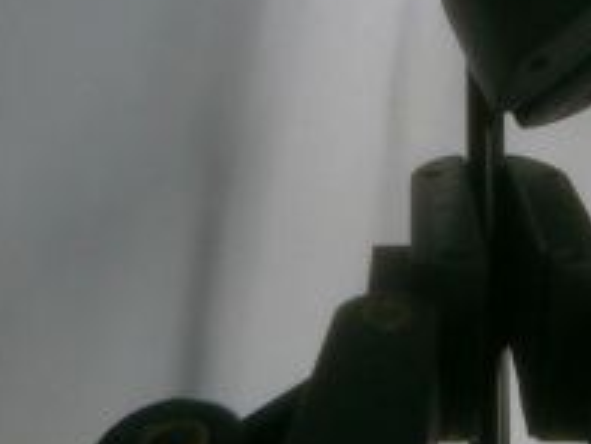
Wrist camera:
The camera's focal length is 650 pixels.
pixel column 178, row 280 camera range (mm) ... 140
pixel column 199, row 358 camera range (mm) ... 141
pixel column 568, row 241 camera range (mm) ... 75
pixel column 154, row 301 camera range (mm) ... 137
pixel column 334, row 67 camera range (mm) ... 162
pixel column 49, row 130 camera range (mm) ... 130
